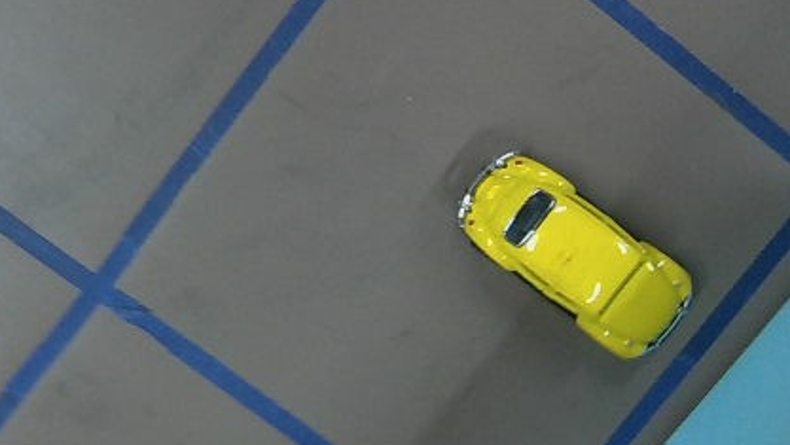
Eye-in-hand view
the car length - 4.2 inches
